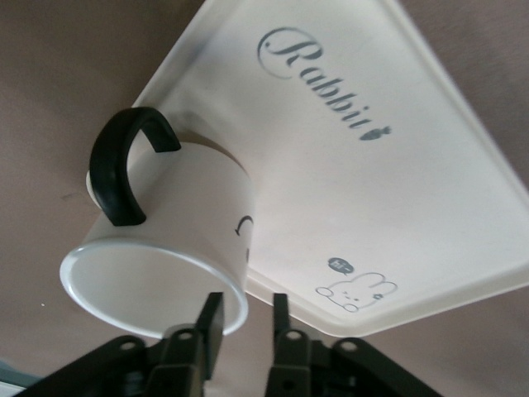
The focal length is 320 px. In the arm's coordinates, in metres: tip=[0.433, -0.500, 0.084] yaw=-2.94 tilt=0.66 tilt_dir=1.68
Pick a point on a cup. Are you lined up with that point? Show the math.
Cup: at (166, 244)
Going straight down, the gripper lands at: (247, 319)
Error right in the picture: about -0.031 m
Error up in the picture: about 0.055 m
Picture right, in the arm's axes = (cos(yaw), sin(yaw)) = (cos(-2.94), sin(-2.94)) = (-0.980, -0.200)
Picture up, in the arm's axes = (-sin(yaw), cos(yaw)) = (0.200, -0.980)
Move = error right * picture right + error up * picture up = -0.031 * (-0.980, -0.200) + 0.055 * (0.200, -0.980) = (0.041, -0.048) m
Goal = tip + move = (0.433, -0.500) + (0.041, -0.048) = (0.474, -0.548) m
Length of the move = sqrt(0.041^2 + (-0.048)^2) = 0.063 m
Lined up (within 0.02 m)? 0.063 >= 0.02, so no
